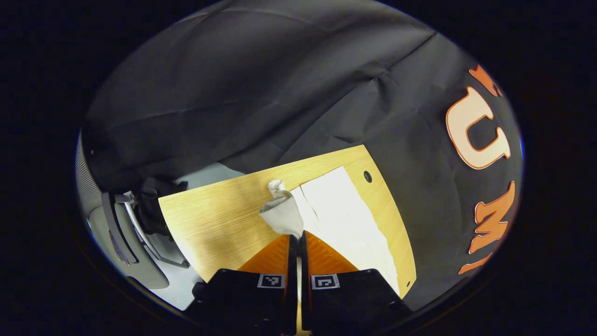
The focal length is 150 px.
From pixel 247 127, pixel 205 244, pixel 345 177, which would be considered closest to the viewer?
pixel 205 244

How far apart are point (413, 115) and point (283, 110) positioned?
1.728 ft

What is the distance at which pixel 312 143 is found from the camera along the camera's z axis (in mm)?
606

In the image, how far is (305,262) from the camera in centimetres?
8.2

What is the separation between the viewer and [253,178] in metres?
0.264

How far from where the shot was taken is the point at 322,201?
32.0 centimetres

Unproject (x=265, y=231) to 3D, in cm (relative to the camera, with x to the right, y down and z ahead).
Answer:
(-5.4, 12.0, 23.1)

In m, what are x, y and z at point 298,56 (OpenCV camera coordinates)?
(0.004, -0.393, 0.330)

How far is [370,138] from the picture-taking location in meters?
0.596

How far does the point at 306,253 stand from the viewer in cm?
9.6

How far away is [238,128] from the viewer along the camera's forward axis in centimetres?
56.9

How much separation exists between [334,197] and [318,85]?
0.433 m

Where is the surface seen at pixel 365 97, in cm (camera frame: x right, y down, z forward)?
(26.7, -31.9, 47.4)

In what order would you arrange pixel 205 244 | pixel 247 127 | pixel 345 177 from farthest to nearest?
pixel 247 127 → pixel 345 177 → pixel 205 244

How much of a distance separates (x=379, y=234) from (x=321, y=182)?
0.935ft

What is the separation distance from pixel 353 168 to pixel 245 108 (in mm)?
456

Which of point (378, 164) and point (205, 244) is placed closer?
point (205, 244)

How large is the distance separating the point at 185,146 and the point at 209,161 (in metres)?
0.214

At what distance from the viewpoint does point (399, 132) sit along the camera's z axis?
49.9 cm

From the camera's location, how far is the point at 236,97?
1.361 ft

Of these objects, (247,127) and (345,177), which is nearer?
(345,177)

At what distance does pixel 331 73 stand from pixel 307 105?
0.176 meters

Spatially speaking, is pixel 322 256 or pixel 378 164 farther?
pixel 378 164
